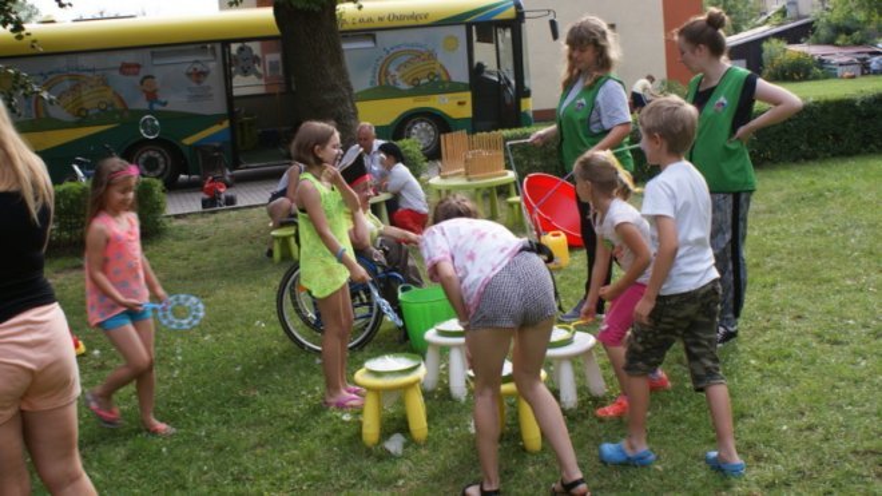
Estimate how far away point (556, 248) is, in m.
8.078
